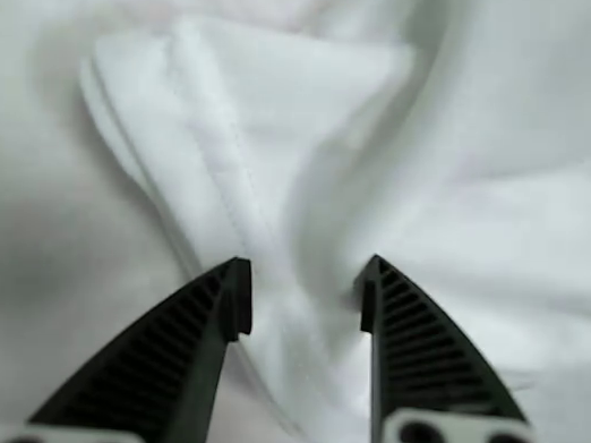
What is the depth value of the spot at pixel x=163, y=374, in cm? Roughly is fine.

9

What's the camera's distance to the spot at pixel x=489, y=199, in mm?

145

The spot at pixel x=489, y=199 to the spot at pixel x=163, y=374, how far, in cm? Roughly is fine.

10

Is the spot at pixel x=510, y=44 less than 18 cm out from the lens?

yes

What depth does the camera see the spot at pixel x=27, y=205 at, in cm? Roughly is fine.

12

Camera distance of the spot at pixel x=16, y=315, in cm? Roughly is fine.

13

